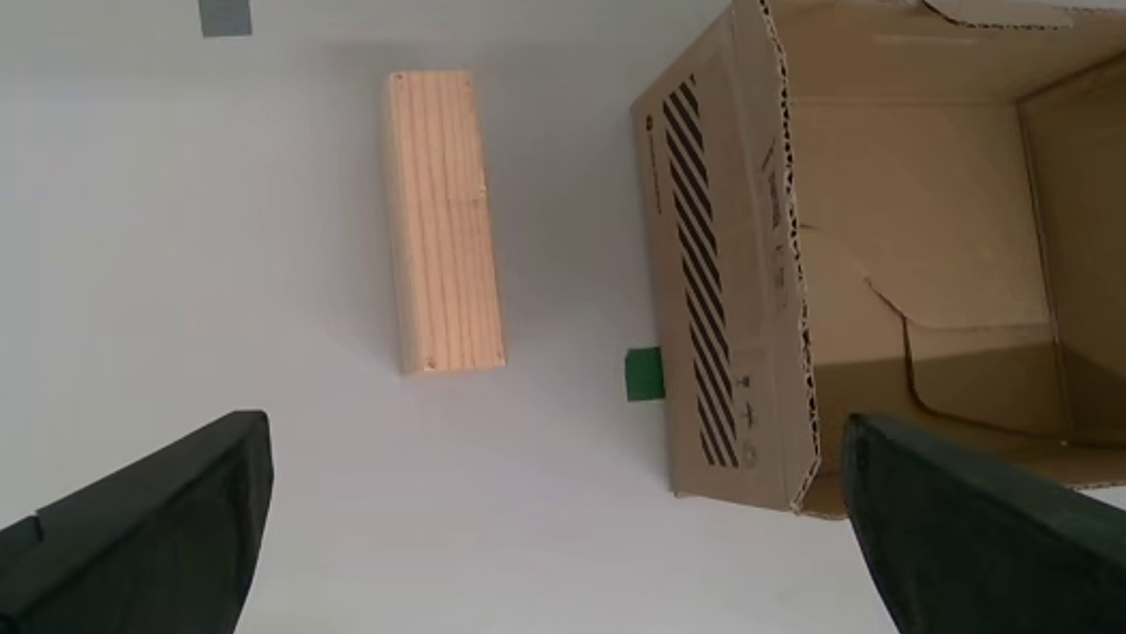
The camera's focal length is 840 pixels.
narrower than 0.05 m, the wooden block?
Answer: yes
If you measured the wooden block with a tape, what would you get along its longest side? Measure in metres.
Answer: 0.124 m or so.
The wooden block is how far from the camera? Measure in metres.
Answer: 0.346 m from the camera.
